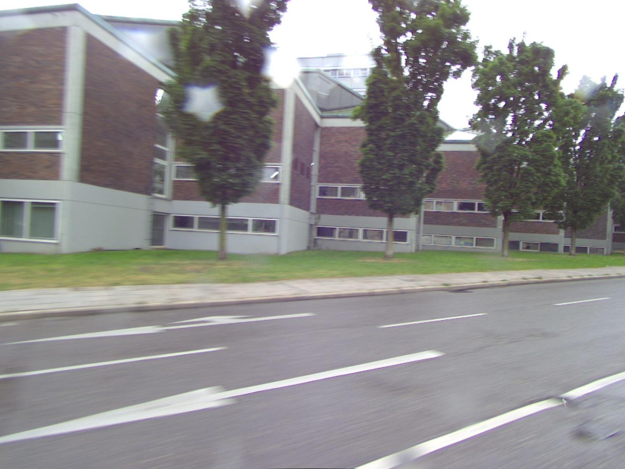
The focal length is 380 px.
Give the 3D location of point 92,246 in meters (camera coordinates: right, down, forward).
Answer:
(-9.69, 0.52, 17.01)

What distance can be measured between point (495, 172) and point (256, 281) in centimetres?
2027

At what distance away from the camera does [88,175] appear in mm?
16918

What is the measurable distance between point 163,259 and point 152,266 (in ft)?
6.50

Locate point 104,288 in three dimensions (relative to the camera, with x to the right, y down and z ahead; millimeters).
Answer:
(-4627, 1159, 8577)

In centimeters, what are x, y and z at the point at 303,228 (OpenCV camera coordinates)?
(-58, -37, 2569)

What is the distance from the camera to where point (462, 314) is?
755 centimetres

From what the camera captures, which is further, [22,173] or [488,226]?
[488,226]

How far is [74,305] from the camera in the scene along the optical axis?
724cm

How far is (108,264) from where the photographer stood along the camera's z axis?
1154cm

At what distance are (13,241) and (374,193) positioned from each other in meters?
16.4

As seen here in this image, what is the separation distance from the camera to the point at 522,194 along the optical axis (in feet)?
80.2

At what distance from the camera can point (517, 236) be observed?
38086 millimetres

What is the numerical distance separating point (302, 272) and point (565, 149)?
28.1 meters

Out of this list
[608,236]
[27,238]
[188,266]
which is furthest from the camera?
[608,236]

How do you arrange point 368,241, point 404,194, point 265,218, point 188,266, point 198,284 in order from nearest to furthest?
point 198,284, point 188,266, point 404,194, point 265,218, point 368,241

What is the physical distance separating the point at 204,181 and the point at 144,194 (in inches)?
301

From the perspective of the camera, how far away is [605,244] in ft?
140

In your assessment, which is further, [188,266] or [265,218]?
[265,218]

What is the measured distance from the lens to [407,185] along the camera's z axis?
793 inches

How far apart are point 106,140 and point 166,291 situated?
40.4 ft

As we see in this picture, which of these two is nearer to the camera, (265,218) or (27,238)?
(27,238)

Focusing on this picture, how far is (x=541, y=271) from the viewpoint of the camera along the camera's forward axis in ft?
55.2
